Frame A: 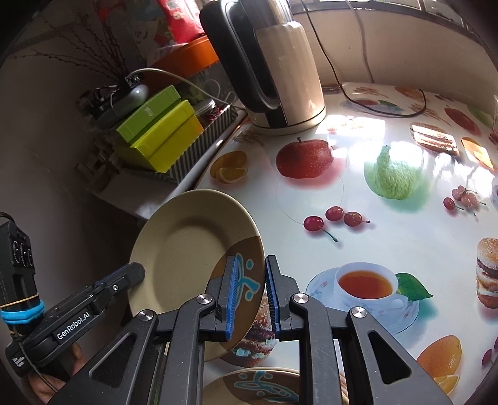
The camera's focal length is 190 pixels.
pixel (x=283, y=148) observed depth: 27.4 cm
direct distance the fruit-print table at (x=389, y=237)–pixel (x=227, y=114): 38.4 cm
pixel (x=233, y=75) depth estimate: 17.2 cm
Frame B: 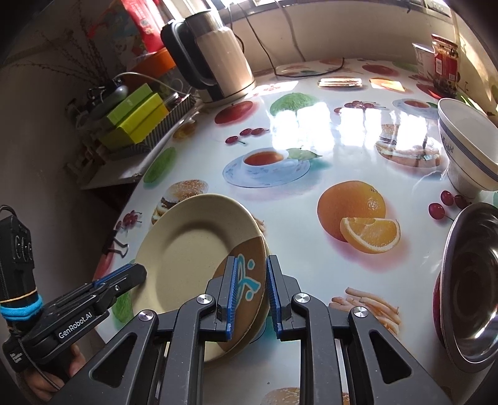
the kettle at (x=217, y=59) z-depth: 30.1 cm
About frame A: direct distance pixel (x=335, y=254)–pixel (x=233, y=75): 21.4 cm
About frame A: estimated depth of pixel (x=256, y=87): 18.5 cm
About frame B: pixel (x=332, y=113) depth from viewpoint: 23.5 cm
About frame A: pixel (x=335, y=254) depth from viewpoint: 16.3 cm
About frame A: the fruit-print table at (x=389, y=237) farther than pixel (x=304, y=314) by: 7.7 cm
